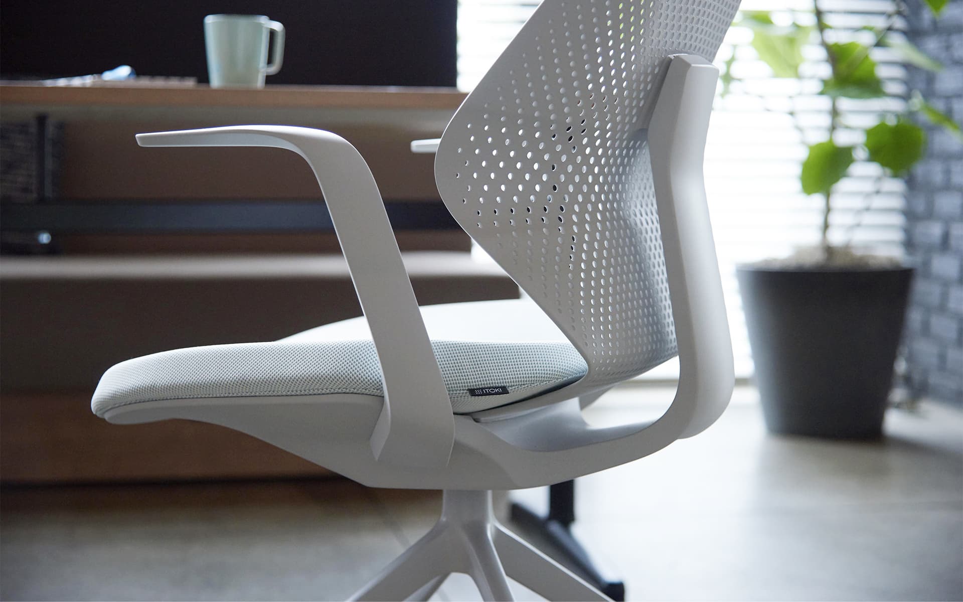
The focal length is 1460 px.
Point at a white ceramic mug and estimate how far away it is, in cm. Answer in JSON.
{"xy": [241, 49], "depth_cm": 189.4}
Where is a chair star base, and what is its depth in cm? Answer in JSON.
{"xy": [474, 558], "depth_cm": 154.2}
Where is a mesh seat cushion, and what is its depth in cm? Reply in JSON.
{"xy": [334, 370], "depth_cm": 130.3}
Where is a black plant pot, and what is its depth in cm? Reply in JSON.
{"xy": [823, 345], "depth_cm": 269.8}
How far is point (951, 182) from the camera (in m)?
3.142
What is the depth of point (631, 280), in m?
1.347
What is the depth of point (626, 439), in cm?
135.9
